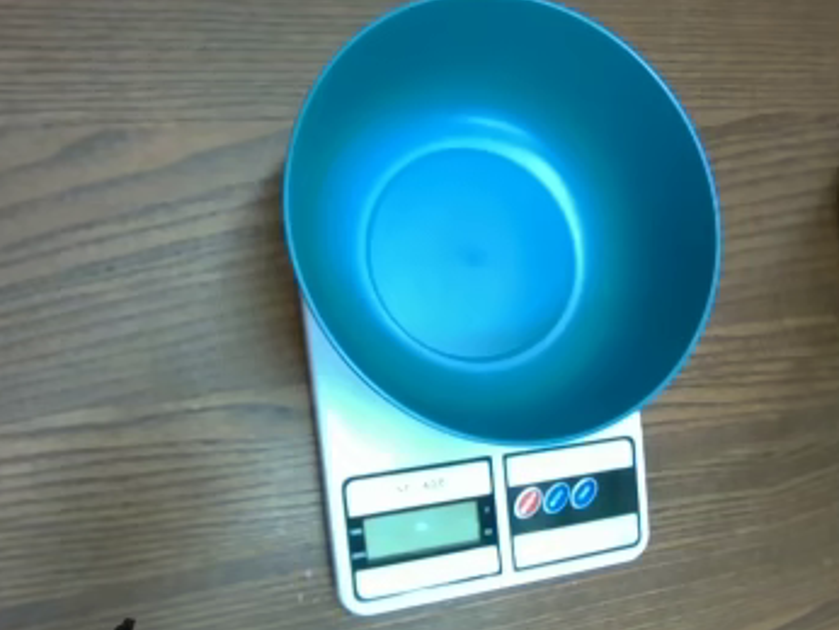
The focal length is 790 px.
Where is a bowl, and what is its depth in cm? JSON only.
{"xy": [476, 236], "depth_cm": 34.5}
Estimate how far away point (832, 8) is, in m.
0.472
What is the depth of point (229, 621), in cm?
33.6
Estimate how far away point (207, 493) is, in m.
0.336
